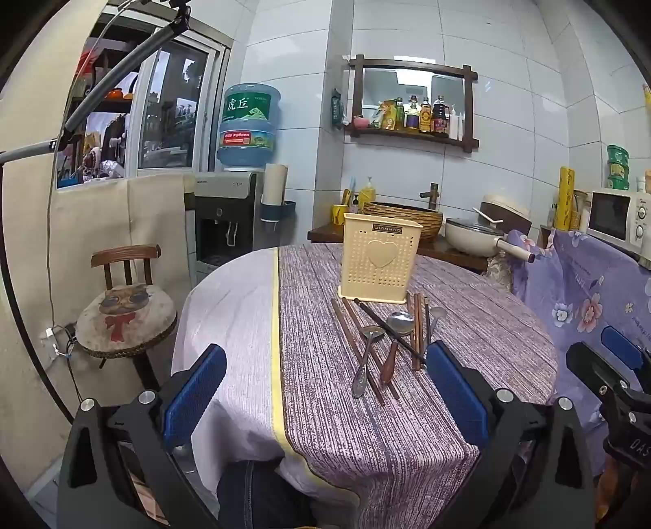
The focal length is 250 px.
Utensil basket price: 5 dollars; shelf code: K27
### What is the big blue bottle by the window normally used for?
It is normally used to hold drinking water for a dispenser.

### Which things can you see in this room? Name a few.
Table, chair, mirror, microwave, pan, spoons, chopsticks

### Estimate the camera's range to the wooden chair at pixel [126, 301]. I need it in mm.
540 millimeters

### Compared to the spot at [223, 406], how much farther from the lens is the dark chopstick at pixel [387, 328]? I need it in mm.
152 millimeters

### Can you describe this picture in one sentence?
A white-tiled kitchen has a cloth-covered round table with a small basket, spoons and chopsticks on it, and black and blue gripper jaws reach in from the bottom of the view.

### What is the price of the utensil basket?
5 dollars

